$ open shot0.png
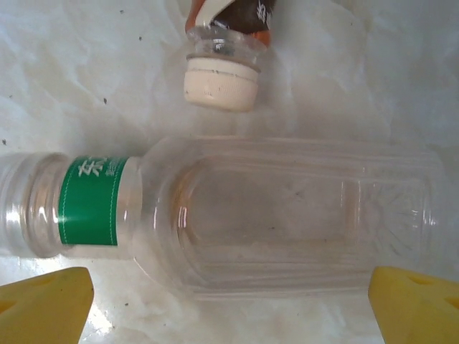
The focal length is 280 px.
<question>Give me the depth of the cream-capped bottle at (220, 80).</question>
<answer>~11.3 cm</answer>
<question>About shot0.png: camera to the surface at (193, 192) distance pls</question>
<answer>~14.4 cm</answer>
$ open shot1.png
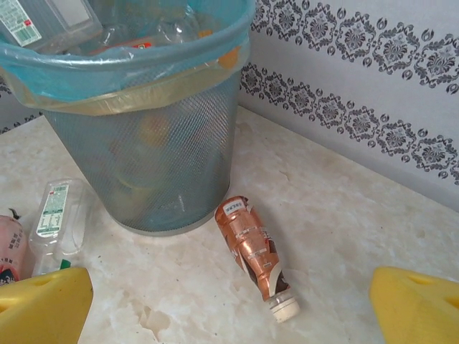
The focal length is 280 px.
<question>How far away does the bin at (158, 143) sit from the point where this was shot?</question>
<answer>~29.0 cm</answer>
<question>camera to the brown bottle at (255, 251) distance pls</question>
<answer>~35.2 cm</answer>
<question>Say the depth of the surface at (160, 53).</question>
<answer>~21.2 cm</answer>
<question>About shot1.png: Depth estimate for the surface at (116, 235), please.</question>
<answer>~42.0 cm</answer>
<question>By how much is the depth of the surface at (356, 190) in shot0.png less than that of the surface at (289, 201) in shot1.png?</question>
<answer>31.3 cm</answer>
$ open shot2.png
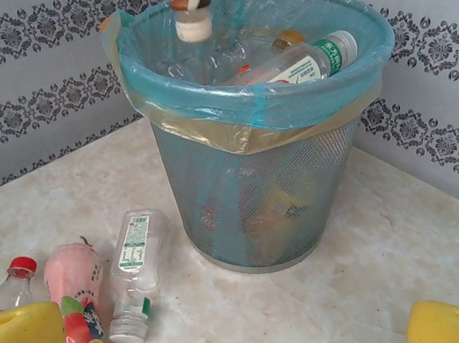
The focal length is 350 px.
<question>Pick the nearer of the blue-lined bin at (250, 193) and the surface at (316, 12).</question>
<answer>The blue-lined bin at (250, 193)</answer>
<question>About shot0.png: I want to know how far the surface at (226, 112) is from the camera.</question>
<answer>~14.4 cm</answer>
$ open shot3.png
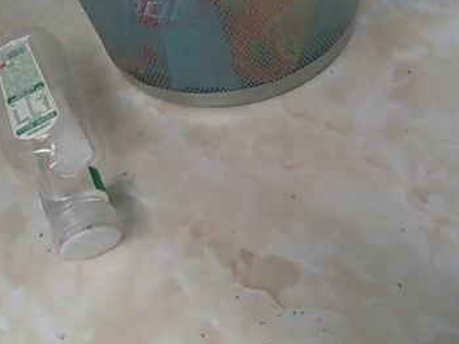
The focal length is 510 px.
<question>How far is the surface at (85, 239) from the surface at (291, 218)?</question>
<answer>~12.7 cm</answer>
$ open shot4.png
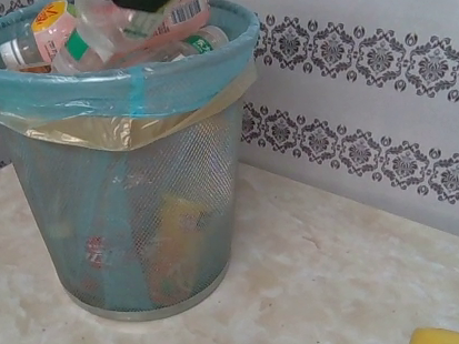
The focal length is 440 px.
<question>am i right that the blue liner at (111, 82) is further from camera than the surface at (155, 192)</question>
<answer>No</answer>
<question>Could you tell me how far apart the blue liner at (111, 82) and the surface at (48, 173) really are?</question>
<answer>~10.7 cm</answer>
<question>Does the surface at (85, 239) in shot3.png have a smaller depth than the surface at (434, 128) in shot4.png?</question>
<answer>Yes</answer>
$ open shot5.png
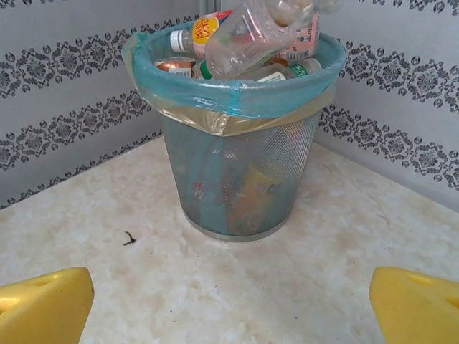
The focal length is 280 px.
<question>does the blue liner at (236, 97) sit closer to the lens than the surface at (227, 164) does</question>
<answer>Yes</answer>
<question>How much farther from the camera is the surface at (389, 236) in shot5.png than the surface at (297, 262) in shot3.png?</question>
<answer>17.0 cm</answer>
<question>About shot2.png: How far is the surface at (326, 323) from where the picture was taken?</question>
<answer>~40.3 cm</answer>
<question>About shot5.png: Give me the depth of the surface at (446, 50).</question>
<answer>~43.6 cm</answer>
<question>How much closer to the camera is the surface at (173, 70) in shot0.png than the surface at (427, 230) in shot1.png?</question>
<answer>29.3 cm</answer>
